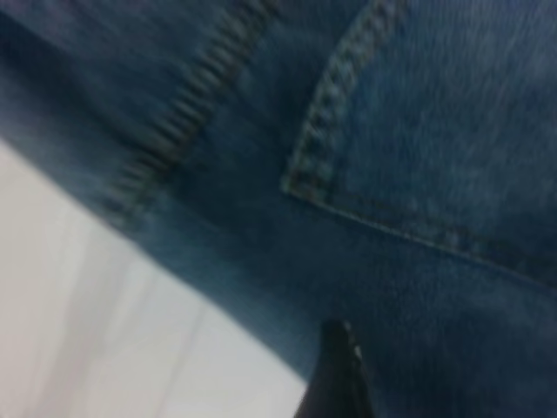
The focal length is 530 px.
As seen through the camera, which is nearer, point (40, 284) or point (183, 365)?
point (183, 365)

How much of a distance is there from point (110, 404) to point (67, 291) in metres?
0.108

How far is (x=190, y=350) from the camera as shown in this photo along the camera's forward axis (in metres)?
0.302

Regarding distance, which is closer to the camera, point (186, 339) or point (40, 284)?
point (186, 339)

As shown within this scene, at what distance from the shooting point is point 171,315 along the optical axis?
320 mm

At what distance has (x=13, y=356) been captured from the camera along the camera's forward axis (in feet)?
1.542

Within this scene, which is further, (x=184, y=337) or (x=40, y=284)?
(x=40, y=284)

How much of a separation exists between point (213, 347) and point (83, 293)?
0.156m

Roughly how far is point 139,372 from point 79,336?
3.32 inches

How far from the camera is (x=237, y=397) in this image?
0.885ft

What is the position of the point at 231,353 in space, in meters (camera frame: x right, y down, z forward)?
(-0.022, 0.073, 0.278)

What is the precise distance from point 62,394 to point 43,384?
0.108ft

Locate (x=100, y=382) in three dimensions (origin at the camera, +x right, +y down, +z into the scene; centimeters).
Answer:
(-11.8, 11.5, 36.3)

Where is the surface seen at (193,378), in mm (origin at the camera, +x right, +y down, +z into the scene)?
(-45, 92, 296)

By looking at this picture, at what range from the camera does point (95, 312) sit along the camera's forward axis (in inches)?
15.09

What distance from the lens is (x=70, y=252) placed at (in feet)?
1.395

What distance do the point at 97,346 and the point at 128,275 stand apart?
5.9cm

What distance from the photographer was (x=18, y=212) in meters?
0.512

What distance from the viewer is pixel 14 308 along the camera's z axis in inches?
19.09

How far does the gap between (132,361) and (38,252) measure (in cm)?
18.1

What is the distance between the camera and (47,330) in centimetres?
43.2
